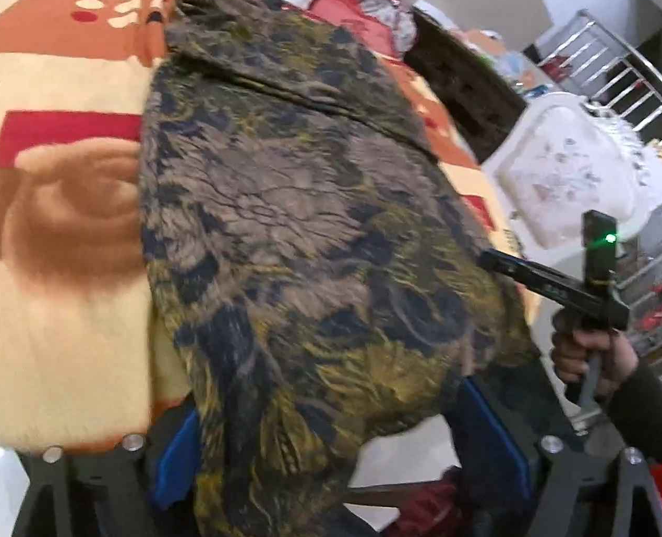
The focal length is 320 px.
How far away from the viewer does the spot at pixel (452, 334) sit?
The camera is 213 mm from the spot at pixel (452, 334).
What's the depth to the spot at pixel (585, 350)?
Around 252 mm.
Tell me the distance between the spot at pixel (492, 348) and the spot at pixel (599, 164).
About 825 mm.
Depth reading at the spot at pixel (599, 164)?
Close to 633 mm.
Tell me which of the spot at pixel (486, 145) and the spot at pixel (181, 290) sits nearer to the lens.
The spot at pixel (181, 290) is closer to the camera.
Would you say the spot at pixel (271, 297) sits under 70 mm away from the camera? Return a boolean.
false
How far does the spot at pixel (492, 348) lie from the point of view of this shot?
Approximately 241 mm.
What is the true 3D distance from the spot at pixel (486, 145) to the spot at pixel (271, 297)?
Estimated: 1312 mm.
